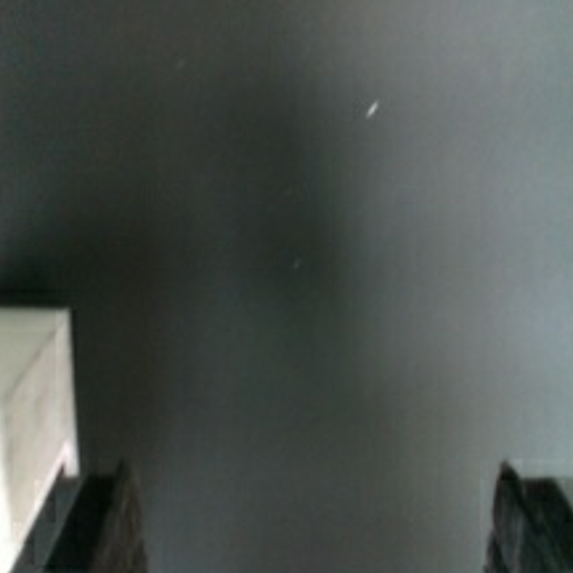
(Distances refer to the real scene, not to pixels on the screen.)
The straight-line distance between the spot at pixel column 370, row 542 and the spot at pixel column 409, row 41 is 8.2 centimeters.
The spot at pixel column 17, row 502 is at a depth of 9.0 centimeters.
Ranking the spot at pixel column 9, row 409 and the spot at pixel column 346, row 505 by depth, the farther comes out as the spot at pixel column 346, row 505.
